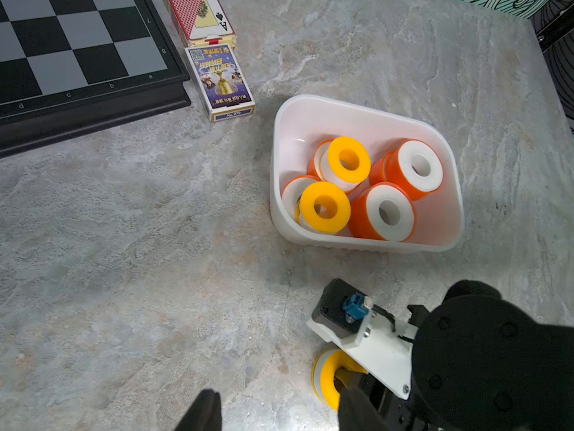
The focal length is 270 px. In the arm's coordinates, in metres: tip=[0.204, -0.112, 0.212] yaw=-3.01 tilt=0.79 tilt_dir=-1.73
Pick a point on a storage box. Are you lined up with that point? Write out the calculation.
Storage box: at (359, 112)
Going straight down, the gripper lands at: (226, 351)
Gap right in the image: about 0.147 m
Gap up in the image: about 0.264 m
Image right, in the arm's axes = (cos(yaw), sin(yaw)) = (cos(-3.01), sin(-3.01)) = (-0.991, -0.131)
Image up, in the arm's axes = (-sin(yaw), cos(yaw)) = (0.131, -0.991)
Move = gap right * image right + gap up * image up = 0.147 * (-0.991, -0.131) + 0.264 * (0.131, -0.991) = (-0.111, -0.281) m
Goal = tip + move = (0.204, -0.112) + (-0.111, -0.281) = (0.093, -0.393) m
Length of the move = sqrt((-0.111)^2 + (-0.281)^2) = 0.302 m
Lined up (within 0.02 m)? 0.302 >= 0.02, so no
